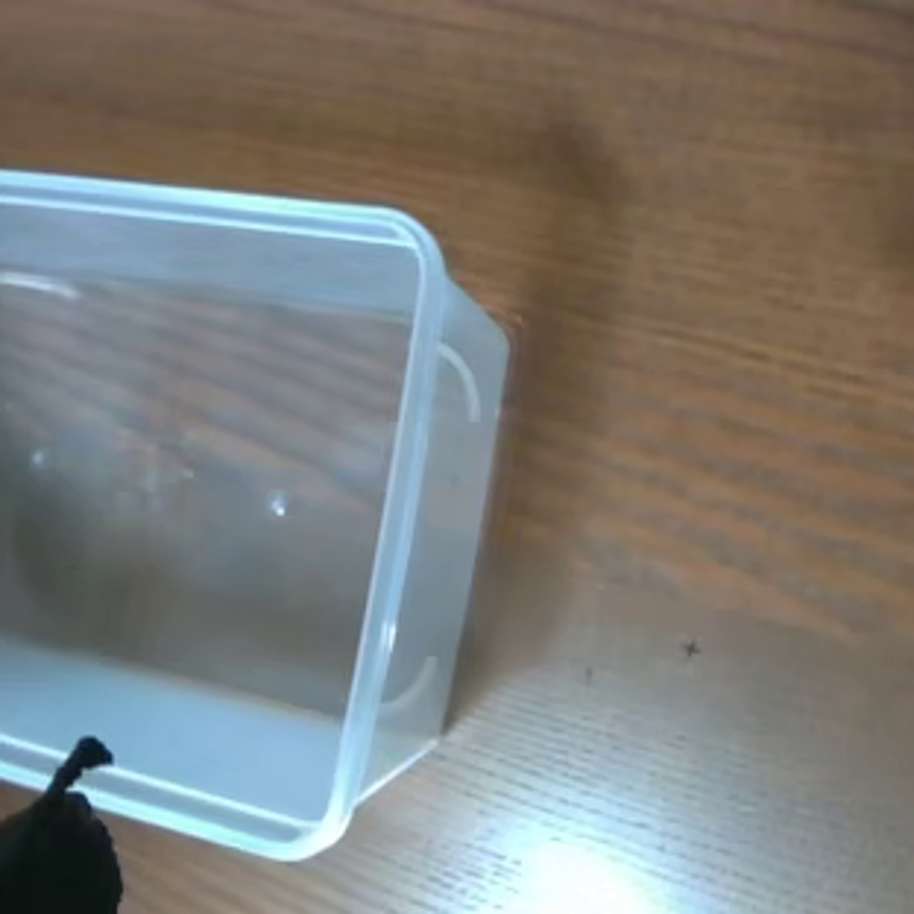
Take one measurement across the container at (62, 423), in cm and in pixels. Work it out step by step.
Actual span ≈ 18.4 cm
Opposite edges: (22, 782), (81, 179)
Apparent span = √((81 - 22)² + (782 - 179)²) = 606 px
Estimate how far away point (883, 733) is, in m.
0.317
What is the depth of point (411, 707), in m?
0.317
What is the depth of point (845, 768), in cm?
31.9
